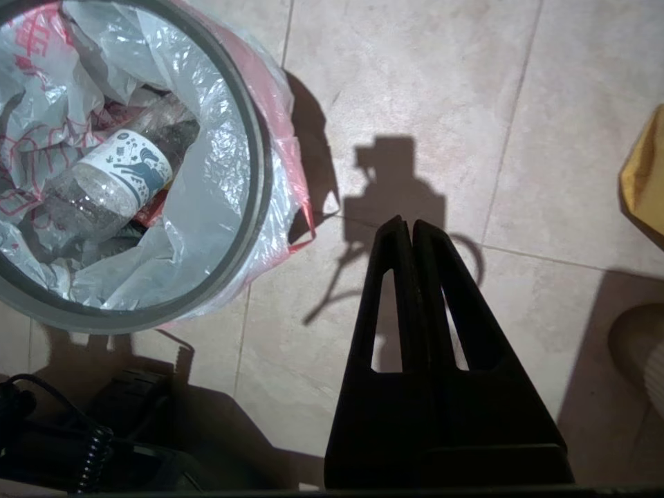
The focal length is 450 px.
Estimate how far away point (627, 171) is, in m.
0.578
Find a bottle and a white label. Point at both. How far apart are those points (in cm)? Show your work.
Bottle: at (95, 196), depth ≈ 39.4 cm
White label: at (126, 156), depth ≈ 39.4 cm
Gap across the image ≈ 4.4 cm
Depth gap = 39.4 − 39.4 = 0.0 cm
Total distance = √(gap across the image² + depth gap²) = √(4.4² + 0.0²) = 4.4 cm
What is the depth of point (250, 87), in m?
0.320
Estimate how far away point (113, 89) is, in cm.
38.2
